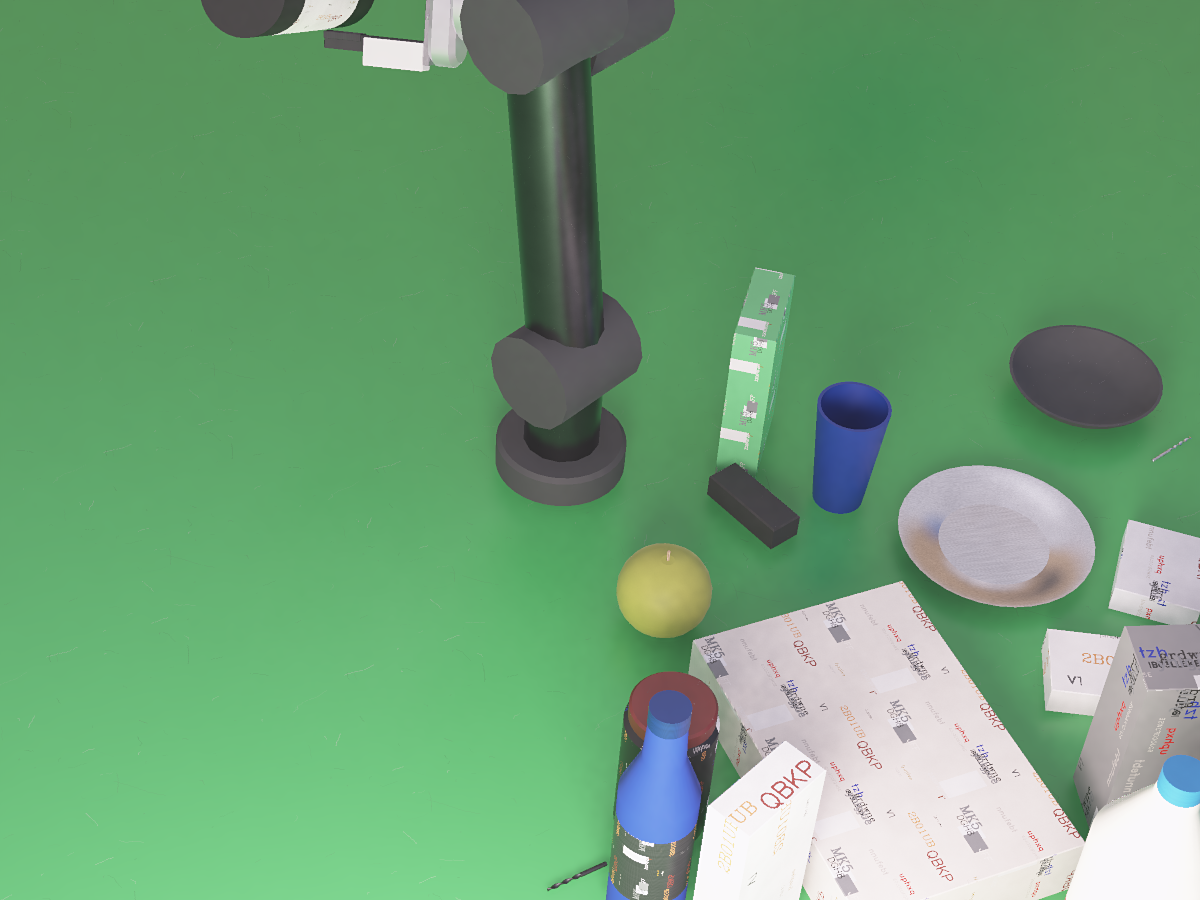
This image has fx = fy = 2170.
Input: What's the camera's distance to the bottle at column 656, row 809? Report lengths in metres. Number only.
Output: 1.53
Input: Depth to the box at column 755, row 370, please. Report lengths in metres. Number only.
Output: 1.90
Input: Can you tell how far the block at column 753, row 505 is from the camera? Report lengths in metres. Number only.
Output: 1.93
